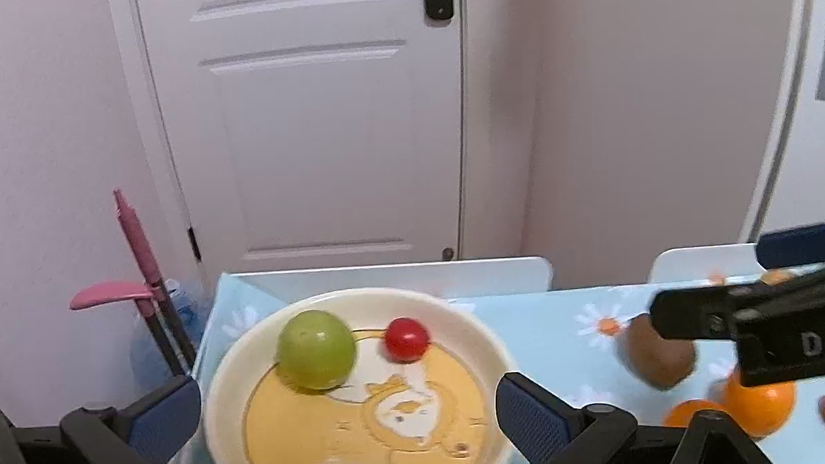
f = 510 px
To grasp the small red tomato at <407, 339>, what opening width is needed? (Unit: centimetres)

3.5 centimetres

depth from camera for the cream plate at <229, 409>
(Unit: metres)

0.320 metres

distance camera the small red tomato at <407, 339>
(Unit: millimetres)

353 millimetres

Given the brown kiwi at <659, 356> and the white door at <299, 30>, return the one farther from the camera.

the white door

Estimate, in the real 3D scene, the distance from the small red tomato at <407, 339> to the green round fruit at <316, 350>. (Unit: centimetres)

6.8 centimetres

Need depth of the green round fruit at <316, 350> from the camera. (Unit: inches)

12.8 inches

